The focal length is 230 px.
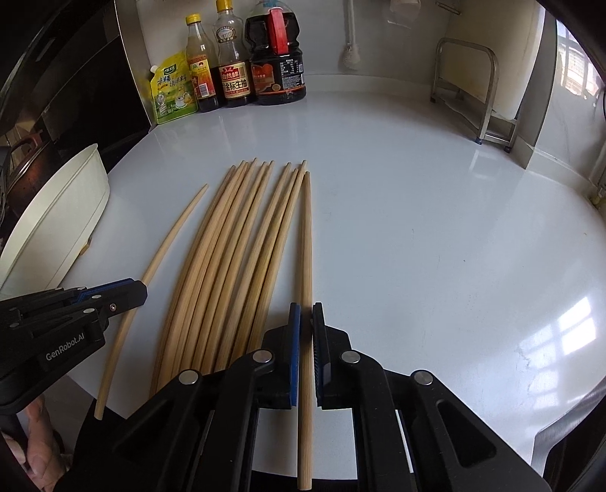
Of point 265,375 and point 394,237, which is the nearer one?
point 265,375

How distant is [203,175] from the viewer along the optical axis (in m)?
0.238

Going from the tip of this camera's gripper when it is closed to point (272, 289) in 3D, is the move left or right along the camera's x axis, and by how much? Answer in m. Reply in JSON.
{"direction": "left", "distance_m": 0.021}

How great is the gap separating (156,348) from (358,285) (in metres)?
0.141

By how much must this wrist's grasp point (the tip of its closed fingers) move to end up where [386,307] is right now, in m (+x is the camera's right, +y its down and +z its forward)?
(0.049, -0.007, 0.005)

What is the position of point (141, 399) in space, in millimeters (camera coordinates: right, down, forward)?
(-107, 93, 104)

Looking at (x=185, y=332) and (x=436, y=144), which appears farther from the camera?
(x=436, y=144)

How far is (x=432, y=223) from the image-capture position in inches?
6.69

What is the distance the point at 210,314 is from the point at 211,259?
44 mm

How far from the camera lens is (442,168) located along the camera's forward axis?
0.710 ft

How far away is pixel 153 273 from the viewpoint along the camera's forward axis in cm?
16.2

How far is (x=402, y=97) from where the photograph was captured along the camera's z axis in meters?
0.383

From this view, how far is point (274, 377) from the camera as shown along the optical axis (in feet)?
0.234

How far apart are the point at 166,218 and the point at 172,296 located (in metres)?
0.094

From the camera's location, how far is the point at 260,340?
125mm

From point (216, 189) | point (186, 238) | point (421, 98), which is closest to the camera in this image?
point (186, 238)

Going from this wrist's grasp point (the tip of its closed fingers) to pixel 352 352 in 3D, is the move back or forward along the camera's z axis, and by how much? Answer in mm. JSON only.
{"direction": "back", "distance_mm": 51}

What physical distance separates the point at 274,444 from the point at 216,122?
0.450 m

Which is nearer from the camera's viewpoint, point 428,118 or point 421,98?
point 428,118

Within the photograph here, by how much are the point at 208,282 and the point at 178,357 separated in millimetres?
55

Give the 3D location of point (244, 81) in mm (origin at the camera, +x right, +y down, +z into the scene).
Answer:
(-118, -351, 352)

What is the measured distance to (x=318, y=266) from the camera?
0.155 m

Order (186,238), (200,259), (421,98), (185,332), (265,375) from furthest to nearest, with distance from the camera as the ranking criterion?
(421,98), (186,238), (200,259), (185,332), (265,375)

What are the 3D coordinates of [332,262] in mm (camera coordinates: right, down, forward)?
(19, 3, 156)

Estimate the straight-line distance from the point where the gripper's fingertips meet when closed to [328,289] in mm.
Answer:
27

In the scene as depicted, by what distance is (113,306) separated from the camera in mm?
109

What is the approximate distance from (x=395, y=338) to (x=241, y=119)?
1.287 feet
